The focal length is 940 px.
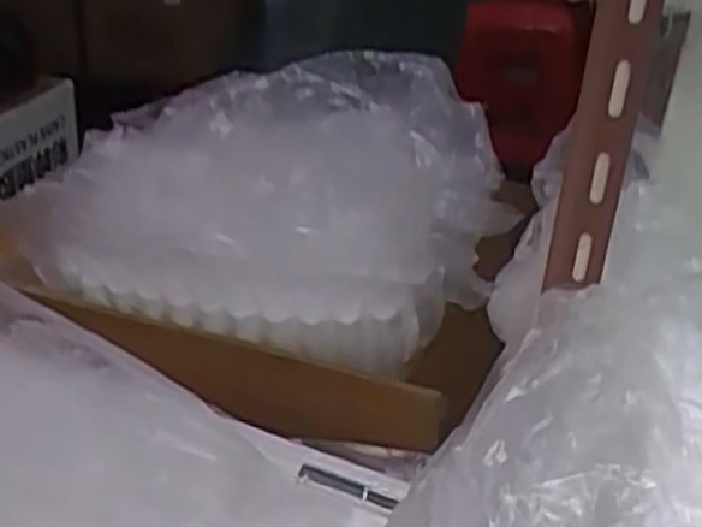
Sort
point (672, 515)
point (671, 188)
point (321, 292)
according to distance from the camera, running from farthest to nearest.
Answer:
point (321, 292)
point (671, 188)
point (672, 515)

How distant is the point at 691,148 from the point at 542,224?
3.76 inches

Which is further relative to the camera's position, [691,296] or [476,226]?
[476,226]

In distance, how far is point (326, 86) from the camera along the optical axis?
83.6 centimetres

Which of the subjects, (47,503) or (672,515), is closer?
(672,515)

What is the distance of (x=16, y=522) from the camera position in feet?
1.874

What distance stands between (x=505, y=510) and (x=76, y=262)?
0.492 m

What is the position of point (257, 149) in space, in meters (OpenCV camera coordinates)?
(-0.076, -0.093, 0.770)

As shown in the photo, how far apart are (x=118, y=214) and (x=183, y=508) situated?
29.2 cm

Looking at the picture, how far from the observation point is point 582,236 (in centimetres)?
52.6

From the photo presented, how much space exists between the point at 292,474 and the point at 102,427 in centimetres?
13.0

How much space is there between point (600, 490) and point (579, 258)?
180 millimetres

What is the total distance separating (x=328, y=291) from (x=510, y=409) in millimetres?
322

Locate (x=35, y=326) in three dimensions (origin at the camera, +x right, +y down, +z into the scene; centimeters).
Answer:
(-22.3, 4.5, 65.7)

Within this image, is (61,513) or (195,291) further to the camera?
(195,291)

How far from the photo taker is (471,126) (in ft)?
2.797

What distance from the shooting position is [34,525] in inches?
22.31

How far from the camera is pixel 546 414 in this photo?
0.420 metres

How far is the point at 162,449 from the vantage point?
1.917ft

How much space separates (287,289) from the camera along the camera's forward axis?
730 millimetres

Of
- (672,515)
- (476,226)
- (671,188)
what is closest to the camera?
(672,515)

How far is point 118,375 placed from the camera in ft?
2.083

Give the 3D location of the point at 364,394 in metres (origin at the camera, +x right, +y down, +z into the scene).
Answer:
(0.010, 0.098, 0.708)
